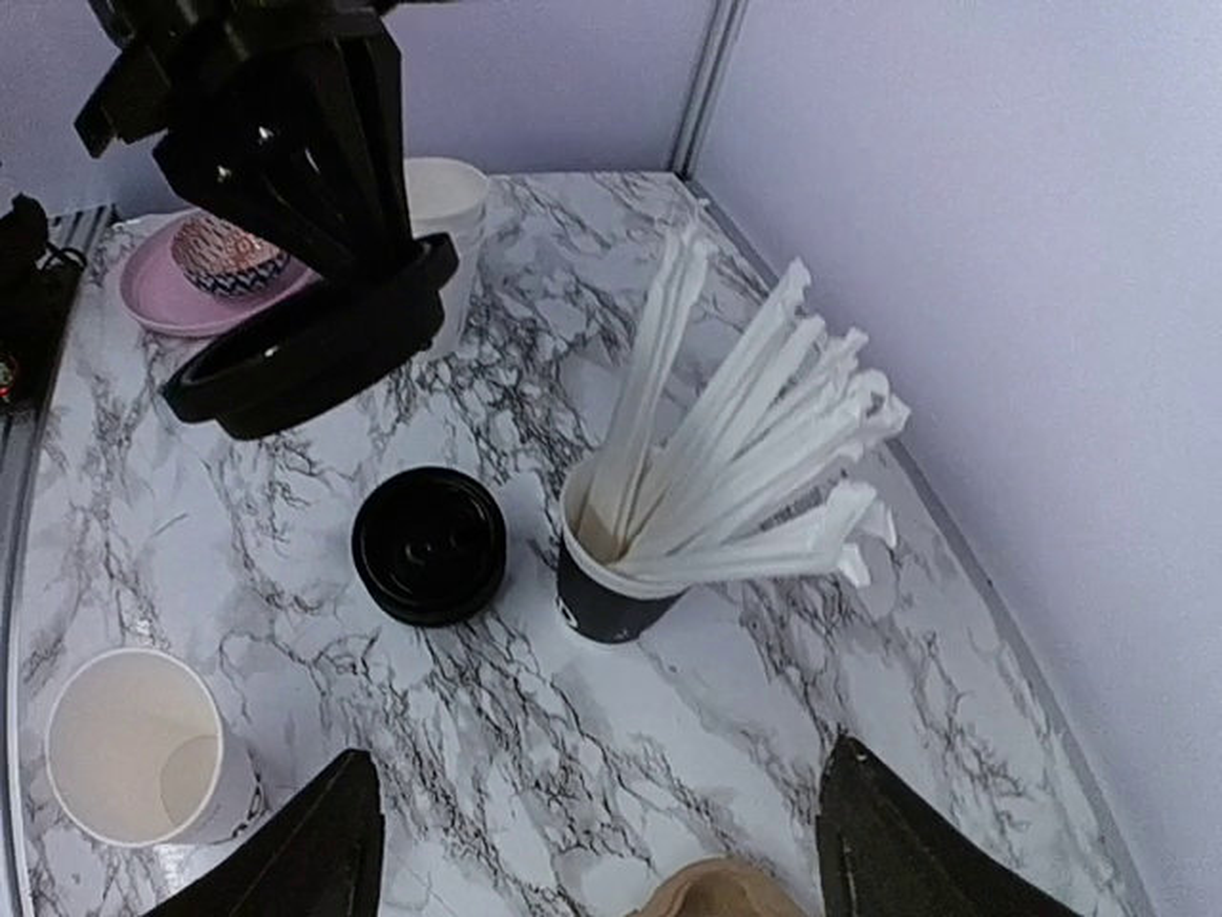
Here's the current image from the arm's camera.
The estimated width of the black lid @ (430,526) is 8.8 centimeters.
